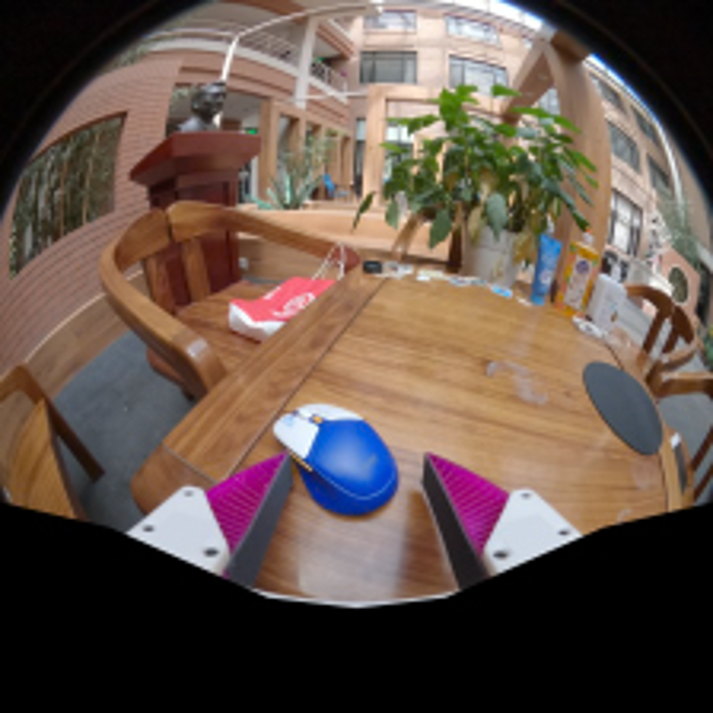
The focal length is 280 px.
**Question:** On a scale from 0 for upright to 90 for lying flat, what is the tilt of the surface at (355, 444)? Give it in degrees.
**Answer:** 80

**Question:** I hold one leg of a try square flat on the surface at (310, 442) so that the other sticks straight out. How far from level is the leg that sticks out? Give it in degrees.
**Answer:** 73

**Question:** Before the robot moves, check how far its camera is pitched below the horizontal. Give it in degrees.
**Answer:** 36

